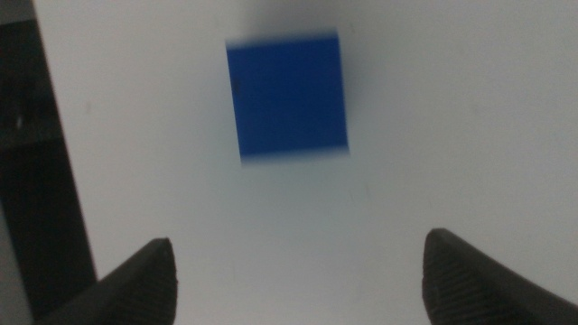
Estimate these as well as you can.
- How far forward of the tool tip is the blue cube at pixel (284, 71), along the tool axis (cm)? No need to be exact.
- 8 centimeters
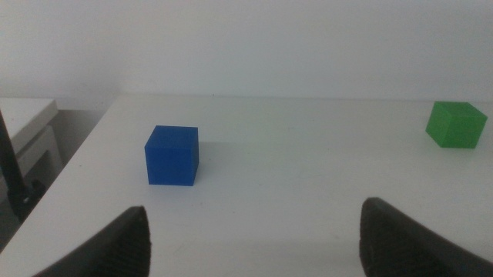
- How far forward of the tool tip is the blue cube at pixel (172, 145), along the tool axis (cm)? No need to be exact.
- 26 centimeters
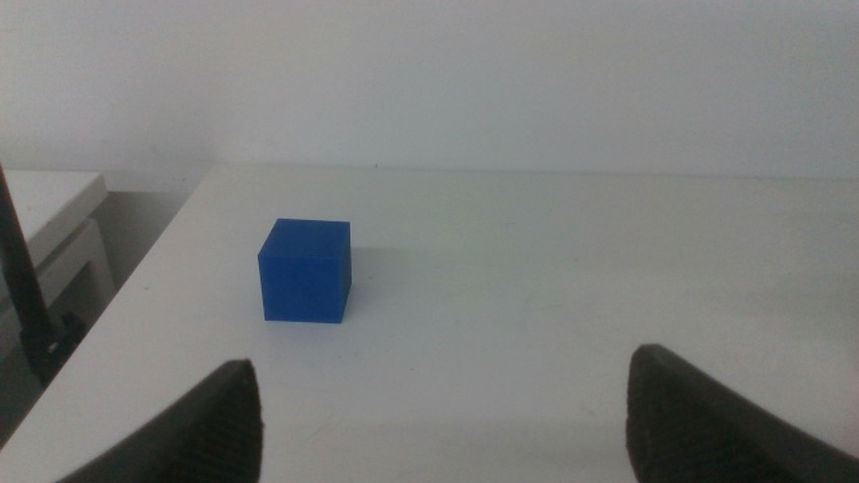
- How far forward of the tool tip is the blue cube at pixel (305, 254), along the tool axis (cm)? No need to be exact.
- 26 centimeters
